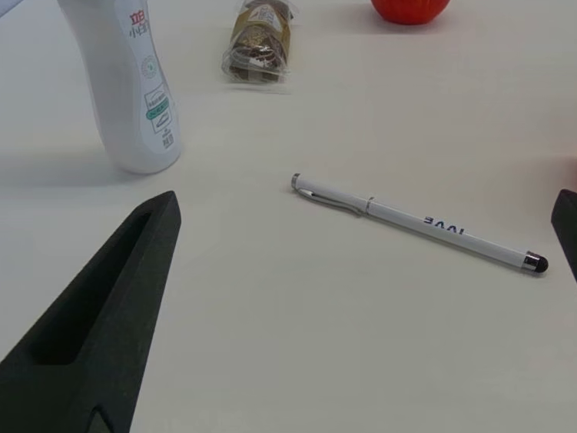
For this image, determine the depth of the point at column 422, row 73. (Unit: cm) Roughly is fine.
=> 38 centimeters from the camera.
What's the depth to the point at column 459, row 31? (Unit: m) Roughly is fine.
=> Roughly 0.44 meters.
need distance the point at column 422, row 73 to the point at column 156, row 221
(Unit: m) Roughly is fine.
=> About 0.32 meters.
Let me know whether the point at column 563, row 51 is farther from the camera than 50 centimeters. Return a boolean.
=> False
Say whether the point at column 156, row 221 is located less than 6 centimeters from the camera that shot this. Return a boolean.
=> False
